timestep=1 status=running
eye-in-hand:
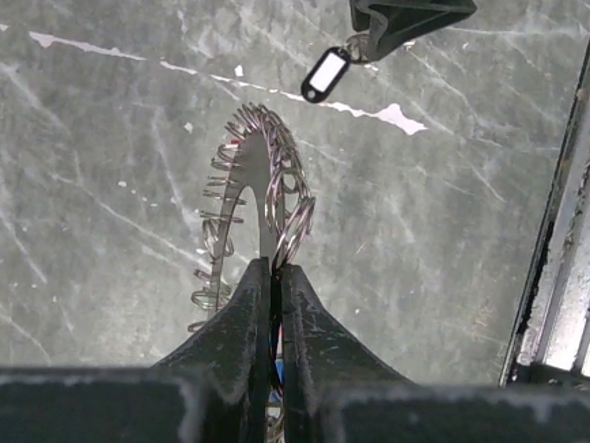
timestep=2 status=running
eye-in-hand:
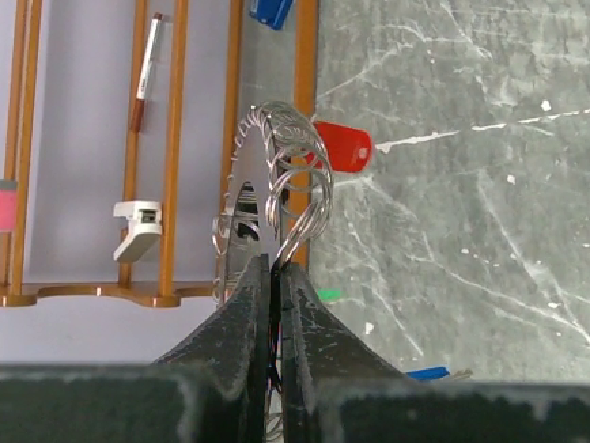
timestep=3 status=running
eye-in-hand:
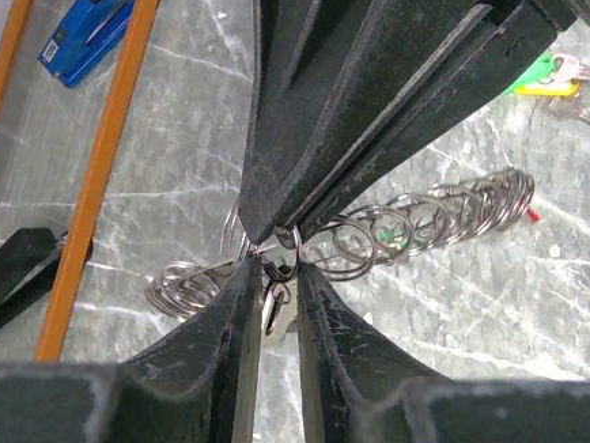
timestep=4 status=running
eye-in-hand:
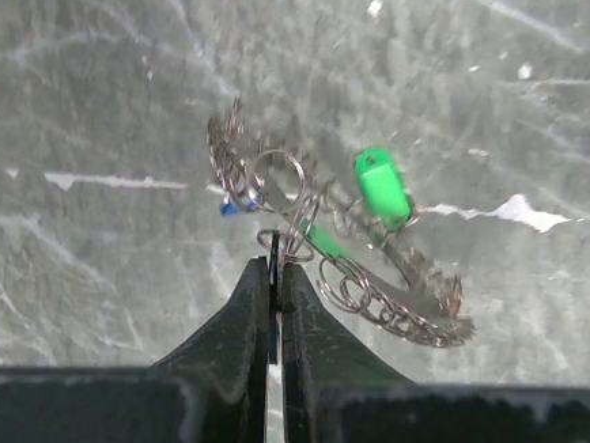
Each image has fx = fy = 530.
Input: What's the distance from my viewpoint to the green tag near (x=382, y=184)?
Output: About 12.5 in
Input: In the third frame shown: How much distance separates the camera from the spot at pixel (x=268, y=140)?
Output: About 5.2 in
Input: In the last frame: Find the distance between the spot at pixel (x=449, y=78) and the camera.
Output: About 12.3 in
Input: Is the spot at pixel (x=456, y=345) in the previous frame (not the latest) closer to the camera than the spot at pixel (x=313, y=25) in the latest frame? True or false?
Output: False
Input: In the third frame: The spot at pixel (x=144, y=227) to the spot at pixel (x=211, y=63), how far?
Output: About 6.6 in
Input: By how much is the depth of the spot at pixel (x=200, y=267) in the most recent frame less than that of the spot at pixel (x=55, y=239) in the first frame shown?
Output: 3.3 in
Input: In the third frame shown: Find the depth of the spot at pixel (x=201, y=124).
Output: About 19.4 in
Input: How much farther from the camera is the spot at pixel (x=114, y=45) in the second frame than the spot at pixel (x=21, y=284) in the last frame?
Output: 11.5 in
